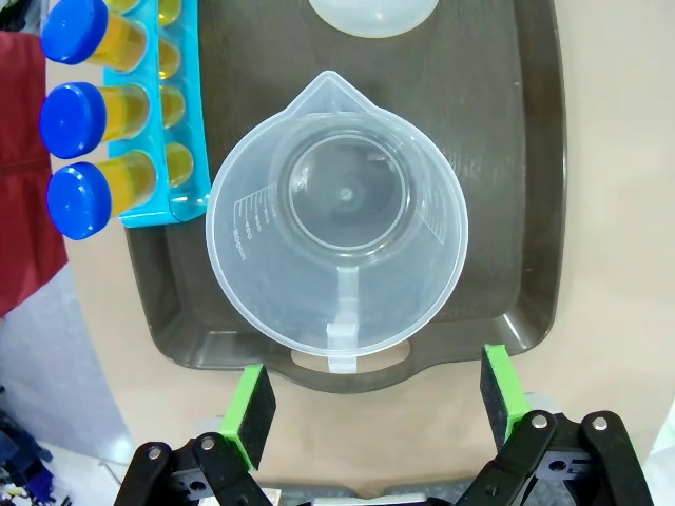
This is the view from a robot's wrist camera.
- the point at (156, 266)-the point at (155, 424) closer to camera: point at (156, 266)
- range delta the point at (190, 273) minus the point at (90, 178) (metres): 0.13
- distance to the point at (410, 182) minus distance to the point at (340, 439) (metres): -0.08
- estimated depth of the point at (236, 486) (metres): 0.08
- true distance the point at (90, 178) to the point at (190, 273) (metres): 0.14
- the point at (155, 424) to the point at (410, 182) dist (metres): 0.32
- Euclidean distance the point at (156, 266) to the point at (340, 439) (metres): 0.21
